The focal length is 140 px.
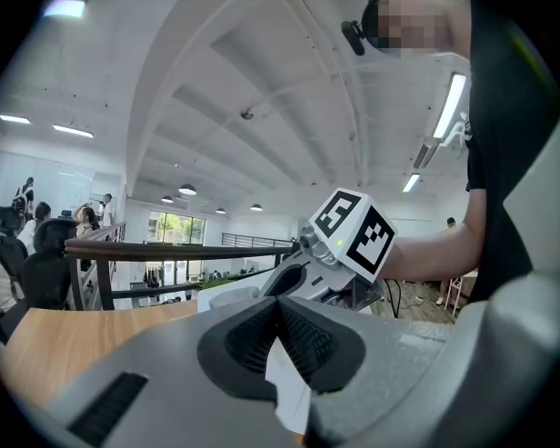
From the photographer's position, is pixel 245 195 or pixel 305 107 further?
pixel 245 195

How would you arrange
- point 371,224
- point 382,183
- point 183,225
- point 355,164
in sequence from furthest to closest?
point 183,225 → point 382,183 → point 355,164 → point 371,224

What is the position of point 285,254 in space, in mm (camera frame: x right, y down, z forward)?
(56, 344, 1500)

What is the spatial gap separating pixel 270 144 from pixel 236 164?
172.6cm

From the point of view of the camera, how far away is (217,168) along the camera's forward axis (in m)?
4.662

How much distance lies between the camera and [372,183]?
473.3 centimetres

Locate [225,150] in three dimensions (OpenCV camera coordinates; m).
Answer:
(-1.667, -2.292, 3.816)

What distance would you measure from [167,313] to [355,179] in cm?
576.5

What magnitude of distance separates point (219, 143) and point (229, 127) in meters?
0.886

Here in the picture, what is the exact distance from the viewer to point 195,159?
157.54 inches

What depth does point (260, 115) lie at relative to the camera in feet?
7.908

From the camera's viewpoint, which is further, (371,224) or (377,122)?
(377,122)

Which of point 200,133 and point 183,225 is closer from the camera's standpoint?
point 200,133

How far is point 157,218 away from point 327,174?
793.2 centimetres

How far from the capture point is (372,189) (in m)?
4.724

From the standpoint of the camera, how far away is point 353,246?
0.108 metres

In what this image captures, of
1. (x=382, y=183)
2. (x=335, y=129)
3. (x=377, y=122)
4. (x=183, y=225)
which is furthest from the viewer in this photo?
(x=183, y=225)

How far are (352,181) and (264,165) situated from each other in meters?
3.477

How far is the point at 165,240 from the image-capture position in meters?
5.716

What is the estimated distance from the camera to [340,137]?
9.380 ft

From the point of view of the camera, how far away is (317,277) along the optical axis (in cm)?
14.4

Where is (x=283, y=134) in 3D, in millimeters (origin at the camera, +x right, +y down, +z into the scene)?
(83, -2227, 3096)

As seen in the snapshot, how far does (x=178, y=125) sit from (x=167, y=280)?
7385 mm
